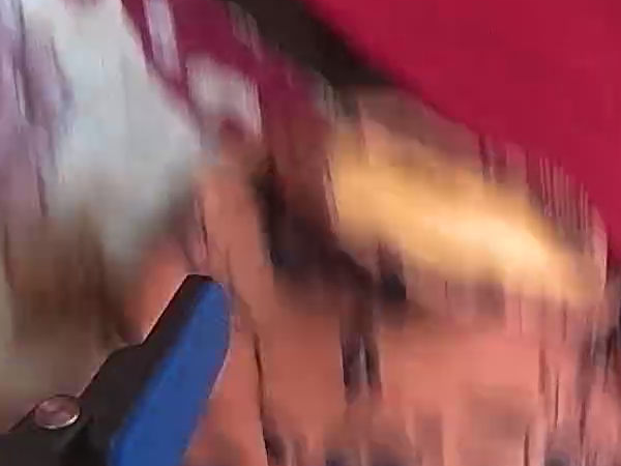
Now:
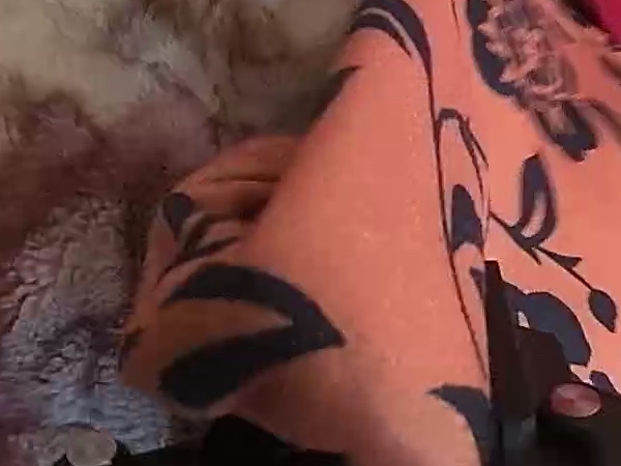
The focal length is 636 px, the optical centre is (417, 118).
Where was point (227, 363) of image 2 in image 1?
moved
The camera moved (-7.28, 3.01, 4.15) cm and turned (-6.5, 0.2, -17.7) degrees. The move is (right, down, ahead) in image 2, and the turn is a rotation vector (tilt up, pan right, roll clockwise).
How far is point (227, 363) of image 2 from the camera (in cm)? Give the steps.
In image 1: it moved, so can't triangulate
Estimated depth ≈ 7.1 cm
